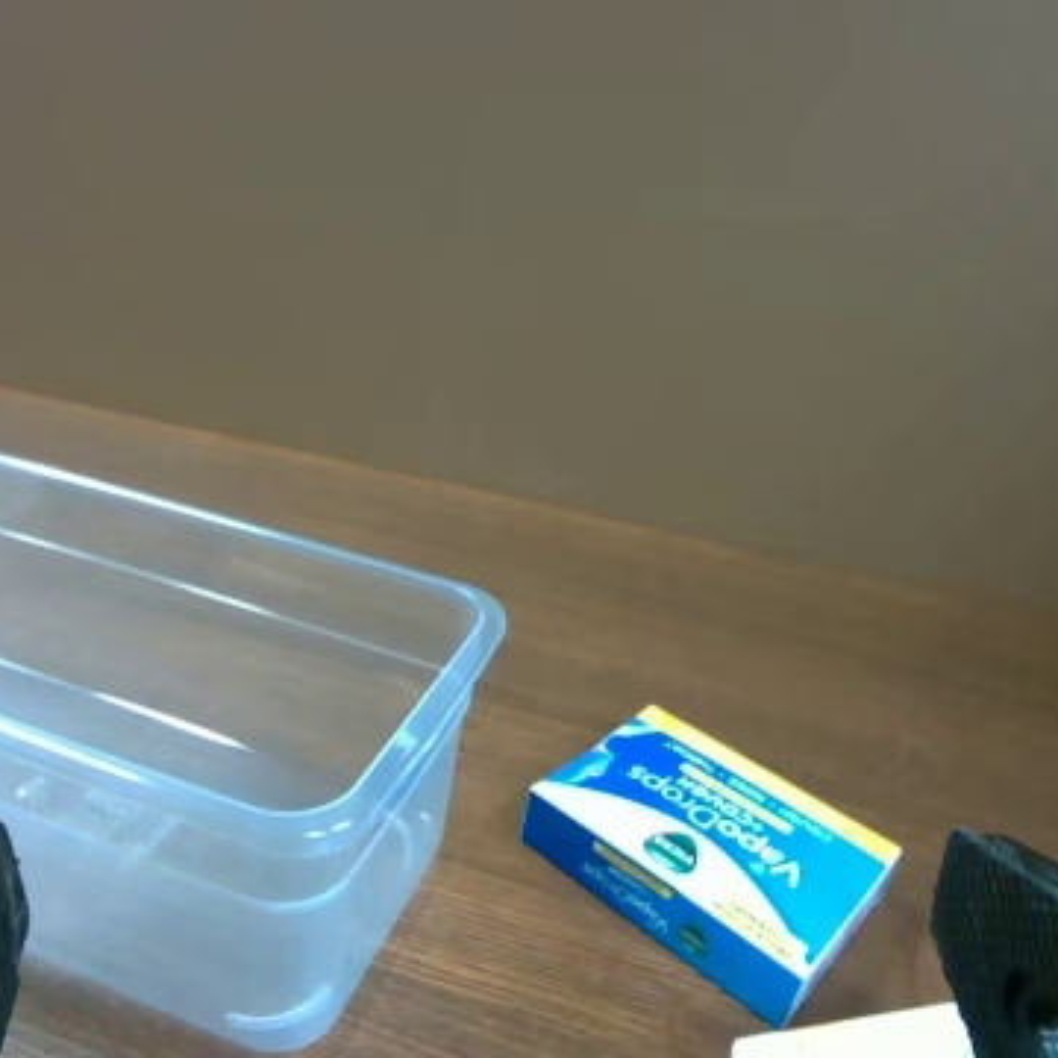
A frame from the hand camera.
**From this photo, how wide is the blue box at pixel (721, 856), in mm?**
About 110mm

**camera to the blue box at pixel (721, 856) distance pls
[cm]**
About 33.0cm

